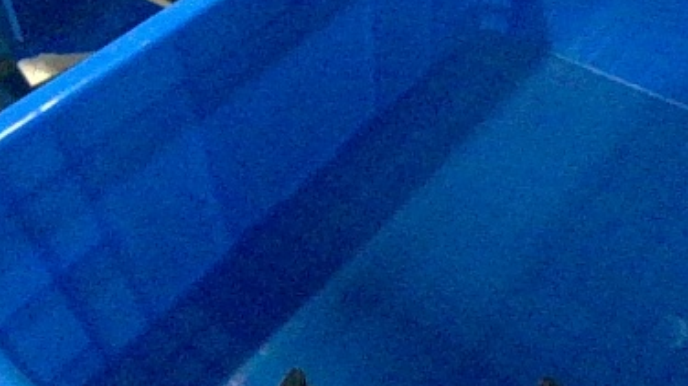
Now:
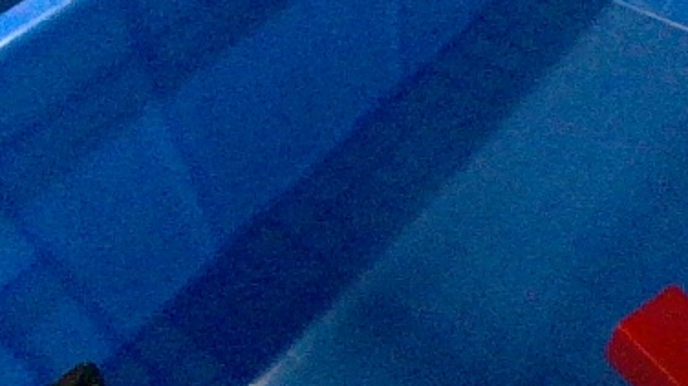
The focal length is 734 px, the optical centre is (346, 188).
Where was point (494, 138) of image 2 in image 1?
[453, 158]
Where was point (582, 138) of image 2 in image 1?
[523, 158]
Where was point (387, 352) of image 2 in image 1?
[368, 323]
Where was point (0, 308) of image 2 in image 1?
[77, 275]
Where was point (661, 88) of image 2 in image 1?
[586, 119]
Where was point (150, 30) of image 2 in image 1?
[196, 67]
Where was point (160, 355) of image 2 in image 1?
[186, 328]
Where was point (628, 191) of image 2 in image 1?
[558, 199]
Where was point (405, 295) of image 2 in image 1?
[382, 280]
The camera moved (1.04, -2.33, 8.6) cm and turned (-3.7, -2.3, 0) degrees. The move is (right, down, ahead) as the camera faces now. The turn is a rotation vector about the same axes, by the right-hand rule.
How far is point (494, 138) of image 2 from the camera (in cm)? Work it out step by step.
Match in image 1: (453, 158)
Lens distortion: small
Without the rotation = (453, 158) rotated by (3.7, 2.3, 0) degrees = (484, 110)
Parallax in y = 110 - 138 = -28 px
Pixels from centre = 110 - 188 = -78 px
Depth = (focal length * move down - pixels from centre * move ahead) / parallax = (734 * (-2.33) - (-78) * 8.6) / (-28) = (-1710.22 - (-670.8)) / (-28) = -1039.42 / (-28) = 37.1 cm
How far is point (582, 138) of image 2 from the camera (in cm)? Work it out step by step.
Match in image 1: (523, 158)
Lens distortion: small
Without the rotation = (523, 158) rotated by (3.7, 2.3, 0) degrees = (555, 110)
Parallax in y = 110 - 138 = -28 px
Pixels from centre = 110 - 188 = -78 px
Depth = (focal length * move down - pixels from centre * move ahead) / parallax = (734 * (-2.33) - (-78) * 8.6) / (-28) = (-1710.22 - (-670.8)) / (-28) = -1039.42 / (-28) = 37.1 cm
